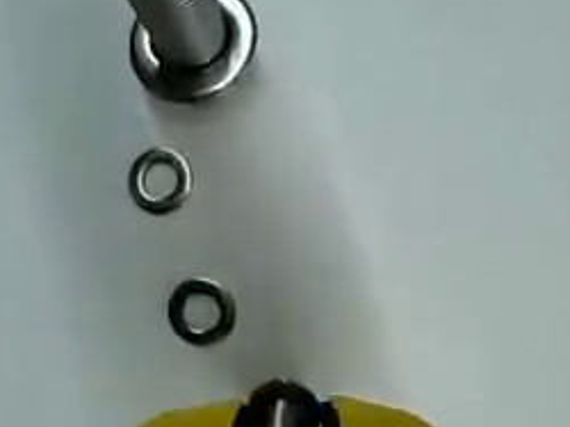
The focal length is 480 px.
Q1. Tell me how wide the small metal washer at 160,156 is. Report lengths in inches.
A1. I'd put it at 0.7 in.

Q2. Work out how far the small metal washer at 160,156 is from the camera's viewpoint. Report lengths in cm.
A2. It's roughly 14.1 cm from the lens.

